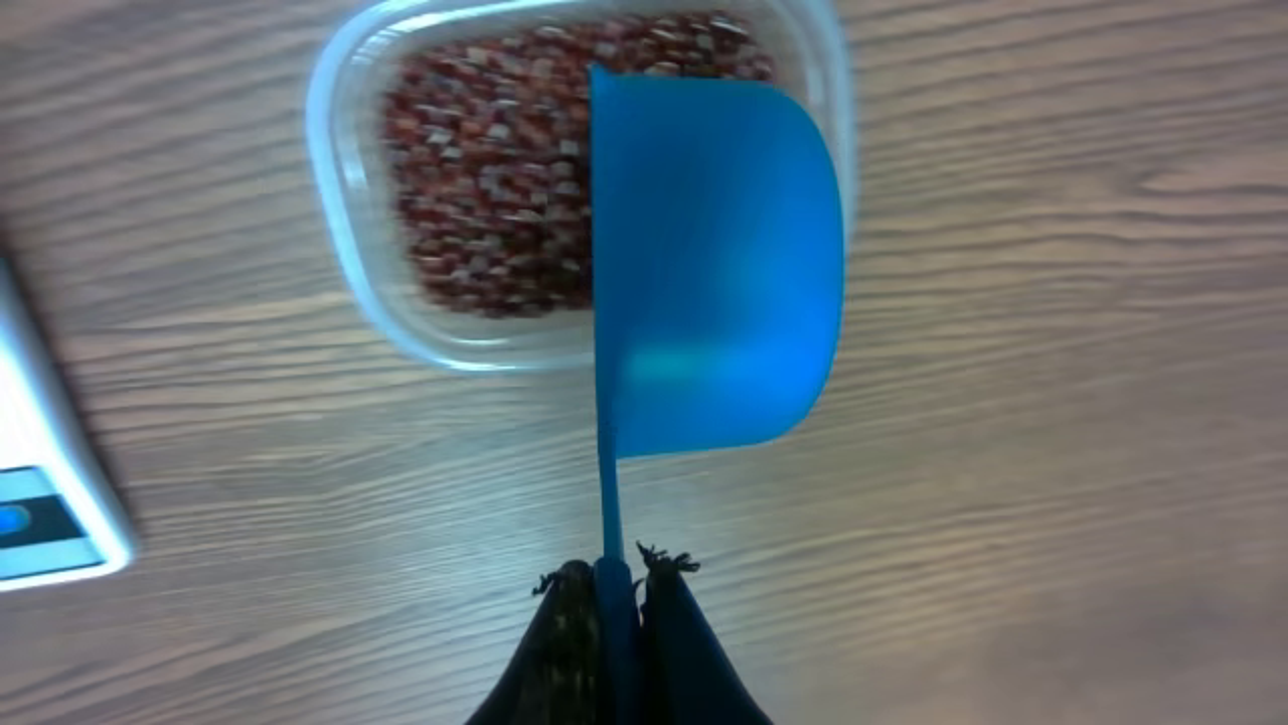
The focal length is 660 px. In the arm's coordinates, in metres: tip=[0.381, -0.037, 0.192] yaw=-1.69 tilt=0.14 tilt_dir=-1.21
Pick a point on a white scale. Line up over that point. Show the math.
White scale: at (65, 526)
Where the gripper would land: (588, 310)
Gap right in the image ≈ -0.222 m
Gap up in the image ≈ -0.099 m
Image right, in the arm's axes = (cos(yaw), sin(yaw)) = (cos(-1.69), sin(-1.69)) = (-0.119, -0.993)
Image up, in the arm's axes = (-sin(yaw), cos(yaw)) = (0.993, -0.119)
Move = gap right * image right + gap up * image up = -0.222 * (-0.119, -0.993) + (-0.099) * (0.993, -0.119) = (-0.072, 0.232) m
Target = tip + move = (0.381, -0.037) + (-0.072, 0.232) = (0.309, 0.195) m
Distance to move = sqrt((-0.072)^2 + 0.232^2) = 0.243 m
Lined up already (within 0.02 m)? 0.243 >= 0.02, so no
